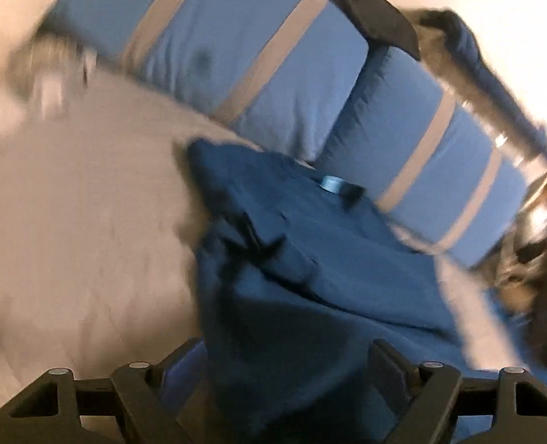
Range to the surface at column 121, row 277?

27.3 cm.

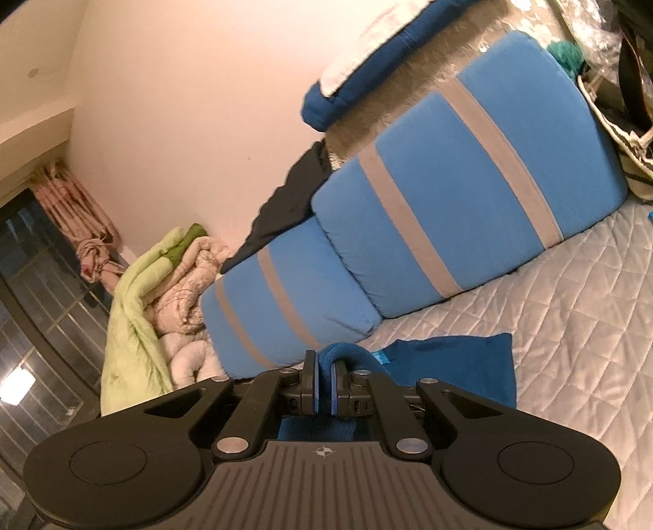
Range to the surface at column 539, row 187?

34.9 cm.

